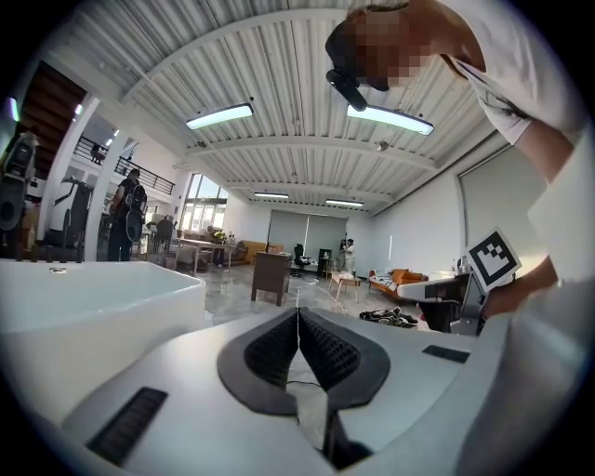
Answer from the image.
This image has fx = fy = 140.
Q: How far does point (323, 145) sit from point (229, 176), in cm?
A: 329.0 cm
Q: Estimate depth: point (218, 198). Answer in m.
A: 4.508 m
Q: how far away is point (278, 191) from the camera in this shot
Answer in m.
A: 4.700 m
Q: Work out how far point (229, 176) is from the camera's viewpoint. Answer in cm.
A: 409.3 cm
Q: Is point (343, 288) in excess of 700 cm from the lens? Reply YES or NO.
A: NO
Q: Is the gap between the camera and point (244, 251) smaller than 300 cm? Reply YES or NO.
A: NO
